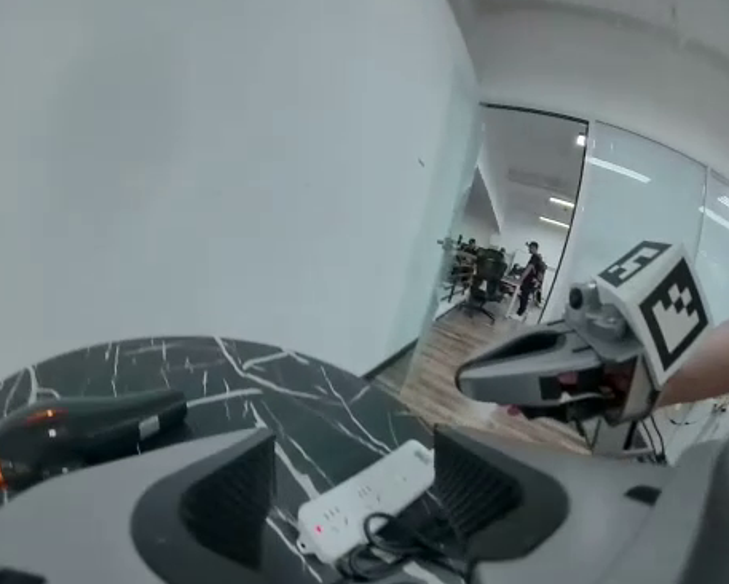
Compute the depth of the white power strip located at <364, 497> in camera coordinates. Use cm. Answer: 19.3cm
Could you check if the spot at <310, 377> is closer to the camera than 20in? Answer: Yes
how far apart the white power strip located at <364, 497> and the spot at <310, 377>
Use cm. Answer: 24.2cm
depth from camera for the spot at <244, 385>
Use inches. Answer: 13.5in
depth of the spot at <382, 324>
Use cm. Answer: 143.4cm
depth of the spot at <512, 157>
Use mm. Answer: 3088mm
